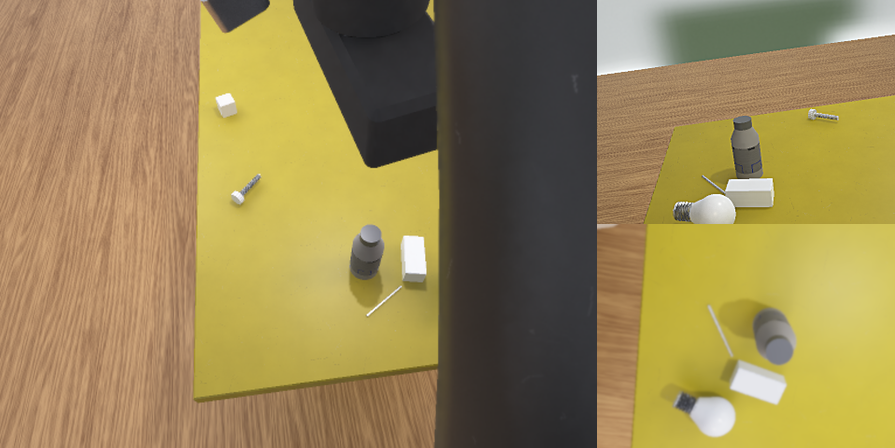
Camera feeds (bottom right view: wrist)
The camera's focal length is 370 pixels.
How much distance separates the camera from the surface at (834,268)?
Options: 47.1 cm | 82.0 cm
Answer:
47.1 cm
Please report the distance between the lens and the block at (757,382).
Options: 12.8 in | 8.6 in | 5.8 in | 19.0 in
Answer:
19.0 in
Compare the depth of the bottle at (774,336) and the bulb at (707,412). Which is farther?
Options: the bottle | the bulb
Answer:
the bulb
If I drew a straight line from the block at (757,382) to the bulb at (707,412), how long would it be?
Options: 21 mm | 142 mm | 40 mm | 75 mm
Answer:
75 mm
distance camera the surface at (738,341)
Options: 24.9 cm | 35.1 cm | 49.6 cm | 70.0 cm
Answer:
49.6 cm
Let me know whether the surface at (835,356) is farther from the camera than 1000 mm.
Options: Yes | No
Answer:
No
